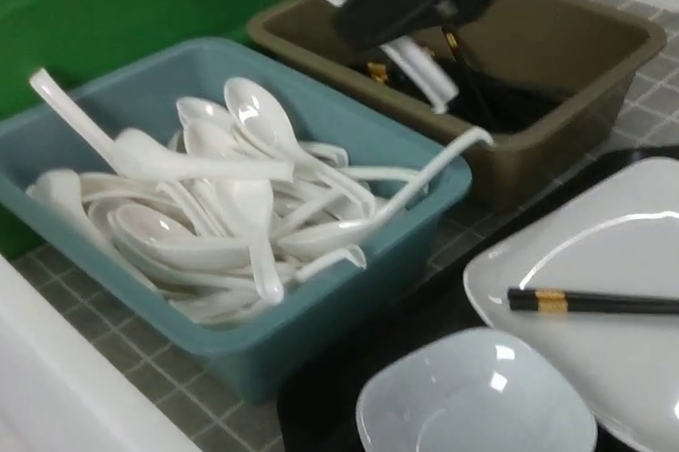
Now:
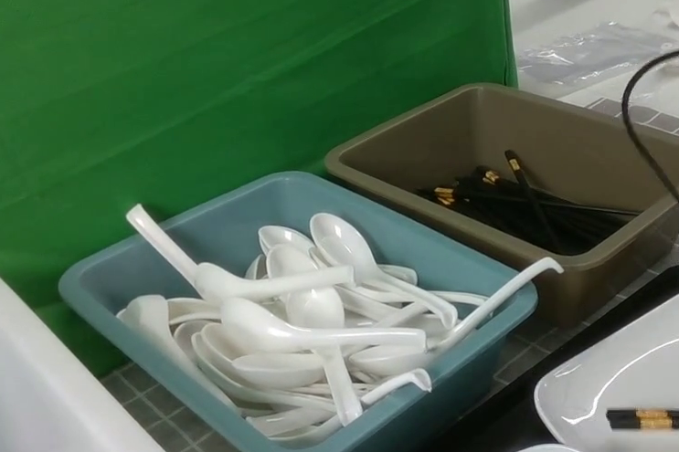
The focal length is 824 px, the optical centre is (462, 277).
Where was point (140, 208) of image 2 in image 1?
[44, 74]
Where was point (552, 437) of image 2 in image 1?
[482, 322]
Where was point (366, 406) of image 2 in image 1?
[296, 285]
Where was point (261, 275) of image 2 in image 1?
[180, 151]
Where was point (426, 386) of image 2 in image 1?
[360, 262]
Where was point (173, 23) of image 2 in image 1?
out of view
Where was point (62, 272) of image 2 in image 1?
out of view
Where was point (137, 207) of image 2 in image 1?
[41, 72]
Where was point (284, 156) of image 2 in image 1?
[203, 22]
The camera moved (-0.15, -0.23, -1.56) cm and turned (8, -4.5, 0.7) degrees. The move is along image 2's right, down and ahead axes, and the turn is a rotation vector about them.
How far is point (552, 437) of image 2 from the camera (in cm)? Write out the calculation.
Same point in image 1: (482, 322)
Lens distortion: small
Without the rotation = (482, 322) rotated by (-8, 4.5, -0.7) degrees = (549, 439)
Parallax in x = 549 - 552 = -3 px, too small to triangulate
Depth ≈ 56.7 cm
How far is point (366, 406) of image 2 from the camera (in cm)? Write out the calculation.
Same point in image 1: (296, 285)
Lens distortion: small
Without the rotation = (296, 285) rotated by (-8, 4.5, -0.7) degrees = (362, 402)
Parallax in x = 362 - 366 = -4 px, too small to triangulate
Depth ≈ 50.8 cm
